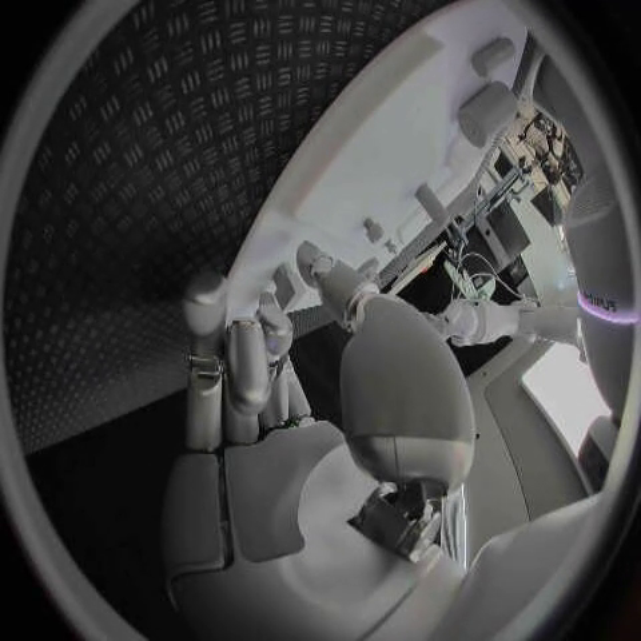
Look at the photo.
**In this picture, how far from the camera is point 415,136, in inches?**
3.1 in.

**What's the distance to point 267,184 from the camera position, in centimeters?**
Estimated at 8.1 cm.

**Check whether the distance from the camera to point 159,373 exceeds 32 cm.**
No

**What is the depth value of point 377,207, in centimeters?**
About 12.5 cm from the camera.

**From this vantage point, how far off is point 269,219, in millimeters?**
I'd say 92 mm.

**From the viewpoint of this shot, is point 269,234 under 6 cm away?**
No

